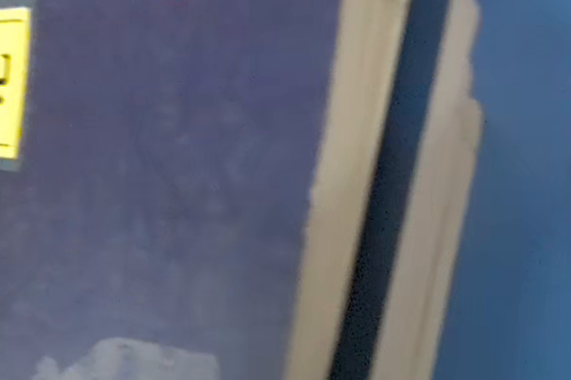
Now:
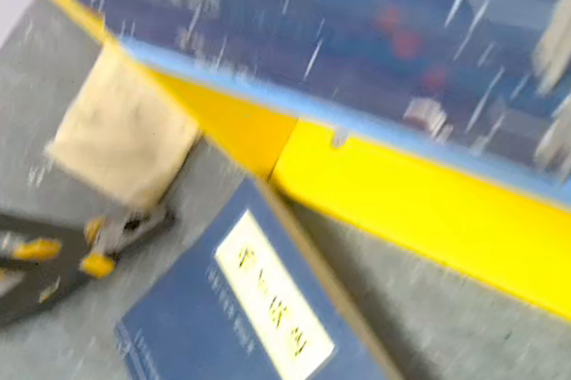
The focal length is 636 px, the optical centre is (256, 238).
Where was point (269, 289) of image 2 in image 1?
out of view
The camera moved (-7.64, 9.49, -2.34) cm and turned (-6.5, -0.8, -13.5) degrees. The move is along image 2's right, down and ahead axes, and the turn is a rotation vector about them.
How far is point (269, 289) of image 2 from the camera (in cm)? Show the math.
In image 1: out of view, so can't triangulate
Depth ~ 33.7 cm
